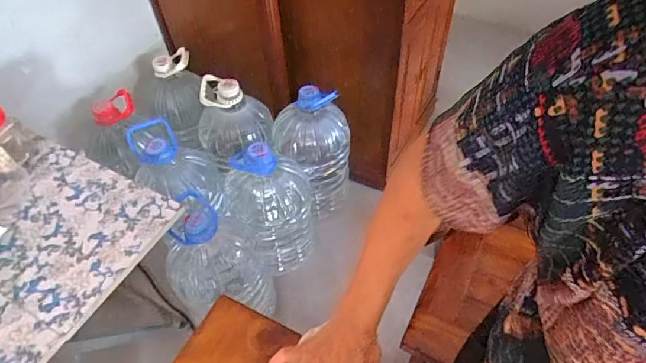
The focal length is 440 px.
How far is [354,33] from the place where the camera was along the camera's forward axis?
1.11 metres

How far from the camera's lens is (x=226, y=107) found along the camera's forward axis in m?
1.20

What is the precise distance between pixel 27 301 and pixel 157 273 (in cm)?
47.5

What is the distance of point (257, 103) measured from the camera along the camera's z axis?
120.2 cm

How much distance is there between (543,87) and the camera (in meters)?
0.21

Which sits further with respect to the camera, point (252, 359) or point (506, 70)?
point (252, 359)

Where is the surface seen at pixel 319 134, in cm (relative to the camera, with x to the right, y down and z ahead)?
(-0.9, -13.1, 122.1)

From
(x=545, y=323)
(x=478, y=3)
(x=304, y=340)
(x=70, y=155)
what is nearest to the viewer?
(x=545, y=323)

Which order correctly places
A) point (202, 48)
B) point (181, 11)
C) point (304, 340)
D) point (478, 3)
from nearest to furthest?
point (304, 340), point (181, 11), point (202, 48), point (478, 3)

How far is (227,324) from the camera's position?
53.3 centimetres

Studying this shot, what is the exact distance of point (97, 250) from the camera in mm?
795

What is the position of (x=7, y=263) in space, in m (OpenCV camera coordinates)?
(-0.573, 0.149, 0.793)

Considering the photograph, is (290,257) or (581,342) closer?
(581,342)

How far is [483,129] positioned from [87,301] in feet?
2.39

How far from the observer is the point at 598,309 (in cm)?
25.3

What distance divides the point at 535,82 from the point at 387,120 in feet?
4.03

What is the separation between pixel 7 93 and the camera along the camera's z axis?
1.13m

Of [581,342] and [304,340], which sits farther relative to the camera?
[304,340]

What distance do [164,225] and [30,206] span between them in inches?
11.68

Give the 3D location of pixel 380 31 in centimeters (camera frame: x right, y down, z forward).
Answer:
(14.9, -39.0, 113.7)

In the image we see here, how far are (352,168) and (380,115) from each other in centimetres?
19.7

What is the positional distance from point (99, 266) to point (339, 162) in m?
0.70

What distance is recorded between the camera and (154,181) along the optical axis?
3.520ft
